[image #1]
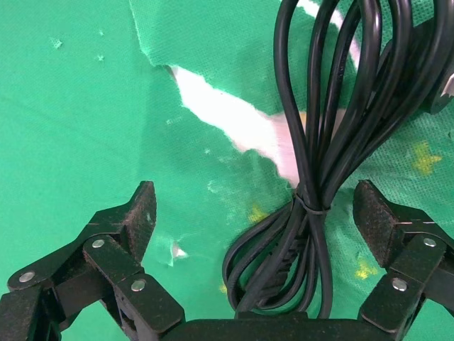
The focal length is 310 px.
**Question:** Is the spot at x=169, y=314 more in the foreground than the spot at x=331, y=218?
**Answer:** yes

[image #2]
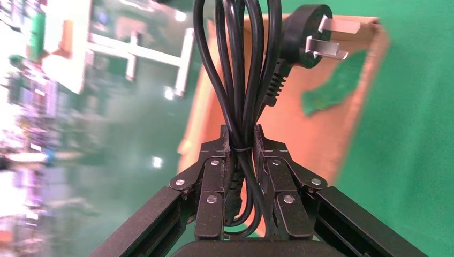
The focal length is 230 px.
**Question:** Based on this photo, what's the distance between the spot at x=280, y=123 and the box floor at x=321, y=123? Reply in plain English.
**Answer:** It's about 2.3 inches.

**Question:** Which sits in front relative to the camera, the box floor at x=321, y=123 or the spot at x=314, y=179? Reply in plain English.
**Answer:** Going with the spot at x=314, y=179.

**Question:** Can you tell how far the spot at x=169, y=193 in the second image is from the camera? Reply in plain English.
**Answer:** About 4.0 inches.

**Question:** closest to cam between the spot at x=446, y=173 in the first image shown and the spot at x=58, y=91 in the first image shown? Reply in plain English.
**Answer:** The closer one is the spot at x=446, y=173 in the first image shown.

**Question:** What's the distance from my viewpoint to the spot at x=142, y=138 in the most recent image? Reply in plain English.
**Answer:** The camera is 23.9 inches from the spot at x=142, y=138 in the most recent image.

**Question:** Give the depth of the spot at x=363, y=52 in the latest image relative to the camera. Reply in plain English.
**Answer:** Estimated at 10.0 inches.

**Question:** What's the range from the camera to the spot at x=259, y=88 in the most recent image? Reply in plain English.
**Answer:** I'd estimate 5.6 inches.

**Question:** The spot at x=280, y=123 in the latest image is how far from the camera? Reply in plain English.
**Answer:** I'd estimate 12.8 inches.

